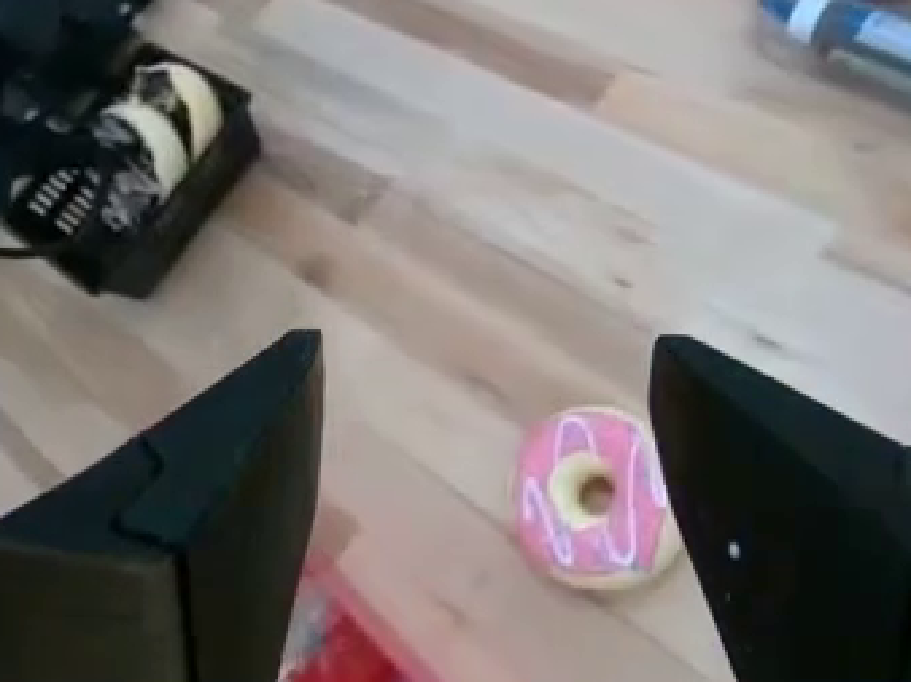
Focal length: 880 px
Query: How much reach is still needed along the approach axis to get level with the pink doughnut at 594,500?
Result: Approximately 0.238 m.
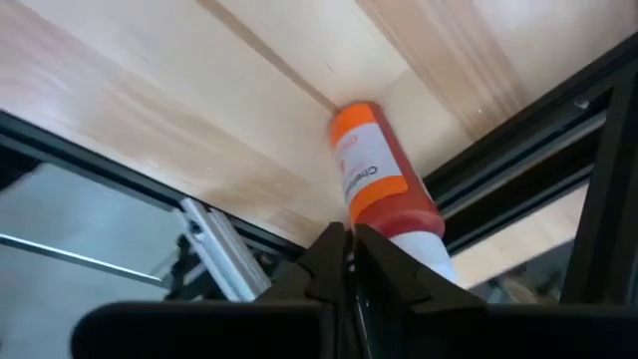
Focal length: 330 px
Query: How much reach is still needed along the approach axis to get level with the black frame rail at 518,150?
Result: Approximately 0.088 m.
